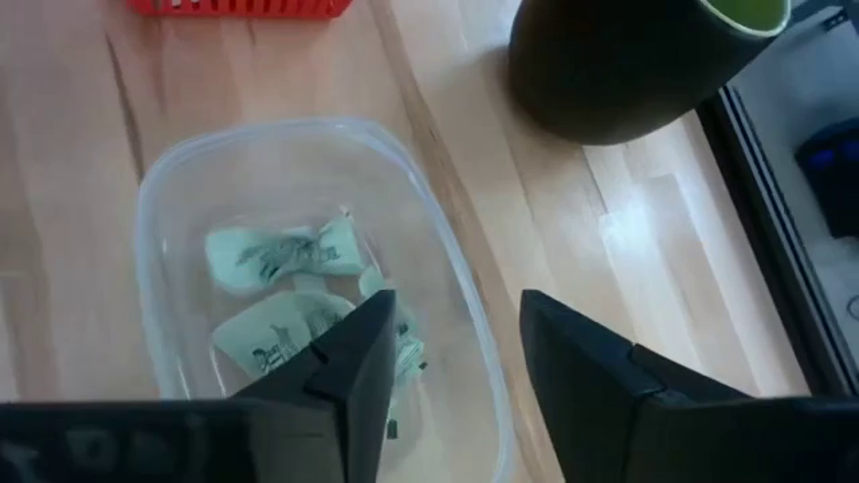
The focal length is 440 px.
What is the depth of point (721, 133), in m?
0.320
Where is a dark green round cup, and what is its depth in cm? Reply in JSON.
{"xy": [631, 61], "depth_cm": 18.3}
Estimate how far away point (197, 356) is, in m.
0.158
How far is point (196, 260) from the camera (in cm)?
16.5
